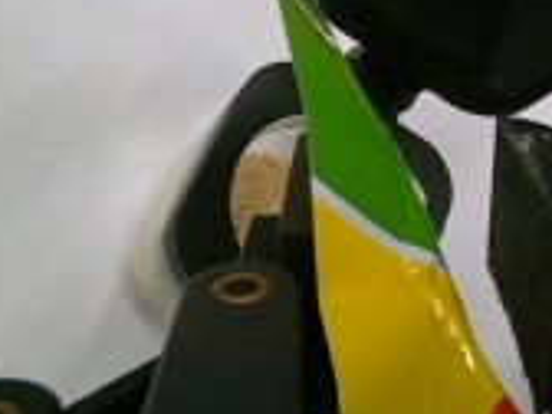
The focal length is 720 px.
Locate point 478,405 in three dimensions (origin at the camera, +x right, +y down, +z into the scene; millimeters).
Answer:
(22, 22, 78)

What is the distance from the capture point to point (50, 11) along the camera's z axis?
271 mm

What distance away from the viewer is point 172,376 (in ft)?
0.213

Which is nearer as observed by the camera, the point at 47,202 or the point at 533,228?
the point at 533,228

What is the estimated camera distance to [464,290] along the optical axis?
31.0 centimetres

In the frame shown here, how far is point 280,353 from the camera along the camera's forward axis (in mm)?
67

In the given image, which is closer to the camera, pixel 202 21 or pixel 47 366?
pixel 47 366

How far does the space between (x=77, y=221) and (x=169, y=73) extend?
67mm

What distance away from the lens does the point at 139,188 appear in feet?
0.884

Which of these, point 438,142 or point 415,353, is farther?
point 438,142

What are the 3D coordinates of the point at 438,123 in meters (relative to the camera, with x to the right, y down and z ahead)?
(0.076, -0.039, 0.323)

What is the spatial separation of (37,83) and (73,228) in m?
0.054

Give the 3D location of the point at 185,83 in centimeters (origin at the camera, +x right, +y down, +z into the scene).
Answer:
(-3.5, -4.9, 28.4)

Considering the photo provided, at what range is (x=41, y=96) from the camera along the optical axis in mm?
264

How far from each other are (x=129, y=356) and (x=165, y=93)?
0.098 meters

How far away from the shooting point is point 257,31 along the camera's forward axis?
300 mm

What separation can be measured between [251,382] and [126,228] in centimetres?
20.8

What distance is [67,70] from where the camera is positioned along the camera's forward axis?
26.9 centimetres

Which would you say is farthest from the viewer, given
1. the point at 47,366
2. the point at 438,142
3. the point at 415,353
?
the point at 438,142

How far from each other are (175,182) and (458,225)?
0.418 feet

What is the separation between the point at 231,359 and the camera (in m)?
0.067

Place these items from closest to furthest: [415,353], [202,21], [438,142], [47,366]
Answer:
[415,353] < [47,366] < [202,21] < [438,142]

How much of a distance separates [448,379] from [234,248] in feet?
0.377
